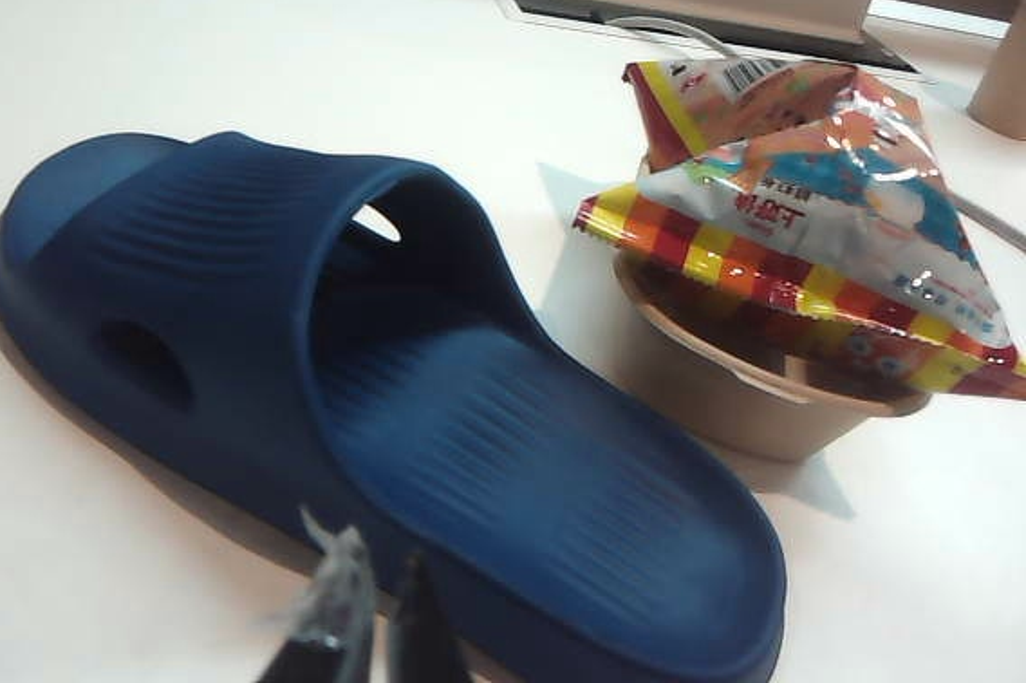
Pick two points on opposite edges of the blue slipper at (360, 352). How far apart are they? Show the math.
Physical size ≈ 27.1 cm
Edges: (43, 163), (781, 603)
Size in the image = √((781 - 43)² + (603 - 163)²) = 859 px
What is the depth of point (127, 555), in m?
0.213
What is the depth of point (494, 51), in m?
0.533
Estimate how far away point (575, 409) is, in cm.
25.7
